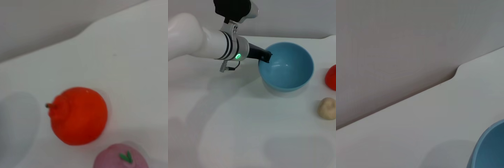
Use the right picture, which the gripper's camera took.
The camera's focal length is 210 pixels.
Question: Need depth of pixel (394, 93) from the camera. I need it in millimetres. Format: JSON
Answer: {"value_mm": 393}

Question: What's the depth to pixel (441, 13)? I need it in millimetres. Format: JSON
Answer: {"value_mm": 336}

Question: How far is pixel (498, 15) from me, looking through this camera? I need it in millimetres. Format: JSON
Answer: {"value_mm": 448}

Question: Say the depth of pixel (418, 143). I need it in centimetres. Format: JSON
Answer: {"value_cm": 32.4}

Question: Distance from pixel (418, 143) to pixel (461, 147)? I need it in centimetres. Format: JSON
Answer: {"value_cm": 6.6}

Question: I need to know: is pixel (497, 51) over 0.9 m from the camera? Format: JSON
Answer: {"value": false}

